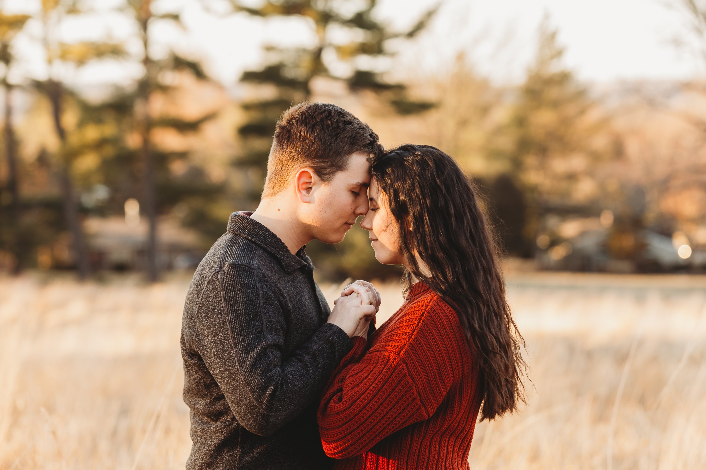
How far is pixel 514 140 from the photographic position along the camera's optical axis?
96.7ft

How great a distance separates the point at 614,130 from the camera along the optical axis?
3375 cm

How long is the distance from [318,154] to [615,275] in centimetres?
2764

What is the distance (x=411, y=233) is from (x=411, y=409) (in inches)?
22.0

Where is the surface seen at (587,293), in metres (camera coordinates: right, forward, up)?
(5.25, 13.39, -1.32)

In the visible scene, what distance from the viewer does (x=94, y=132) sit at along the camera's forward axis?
17375 mm

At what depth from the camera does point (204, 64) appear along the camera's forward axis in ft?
58.2

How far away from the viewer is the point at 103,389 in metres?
5.51

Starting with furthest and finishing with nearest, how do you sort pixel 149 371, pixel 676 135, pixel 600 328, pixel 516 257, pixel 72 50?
pixel 516 257, pixel 676 135, pixel 72 50, pixel 600 328, pixel 149 371

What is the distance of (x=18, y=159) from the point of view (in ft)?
79.3

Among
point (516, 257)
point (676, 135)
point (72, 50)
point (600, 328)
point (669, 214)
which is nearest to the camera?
point (600, 328)

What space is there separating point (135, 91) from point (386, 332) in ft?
56.7

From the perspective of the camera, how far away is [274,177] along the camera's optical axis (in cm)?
208

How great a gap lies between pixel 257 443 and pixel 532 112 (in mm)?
32141

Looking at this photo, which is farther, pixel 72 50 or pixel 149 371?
pixel 72 50

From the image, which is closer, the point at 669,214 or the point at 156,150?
the point at 156,150

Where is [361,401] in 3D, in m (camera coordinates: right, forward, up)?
(0.02, 1.70, -0.47)

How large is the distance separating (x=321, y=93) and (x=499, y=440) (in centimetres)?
1492

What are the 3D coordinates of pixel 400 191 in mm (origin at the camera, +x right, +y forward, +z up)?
(151, 1919, 141)

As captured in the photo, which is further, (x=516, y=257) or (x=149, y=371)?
(x=516, y=257)

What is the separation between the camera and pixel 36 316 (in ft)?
28.7

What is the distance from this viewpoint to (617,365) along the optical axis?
6.45 m

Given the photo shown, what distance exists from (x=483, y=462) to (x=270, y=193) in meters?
2.34
